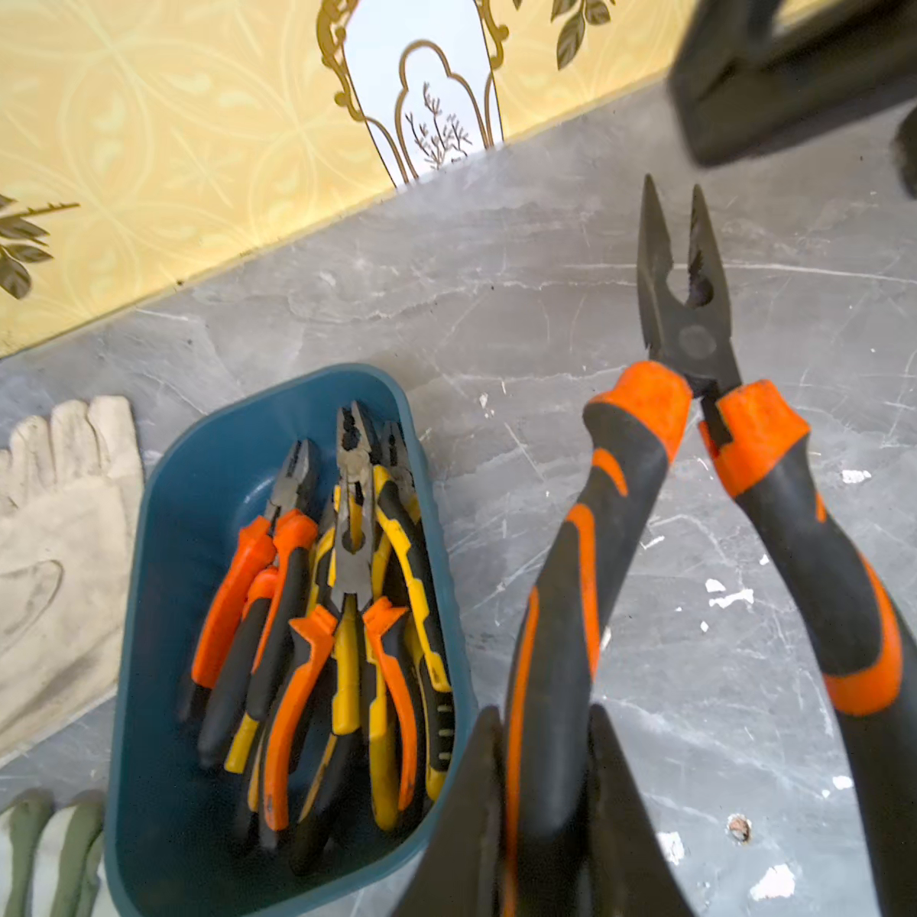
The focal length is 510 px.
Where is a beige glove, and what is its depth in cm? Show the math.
Pixel: (46, 494)
Opposite edges: (31, 746), (54, 409)
Size in the image = √((54 − 31)² + (746 − 409)²) = 338 px
Physical size ≈ 24.6 cm
Depth = focal length × physical size / size in the image = 510 × 24.6 / 338 = 37.1 cm
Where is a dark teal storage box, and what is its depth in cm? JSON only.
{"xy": [173, 864], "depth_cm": 22.9}
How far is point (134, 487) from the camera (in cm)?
37.8
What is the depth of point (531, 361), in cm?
37.2
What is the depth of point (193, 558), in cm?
30.9
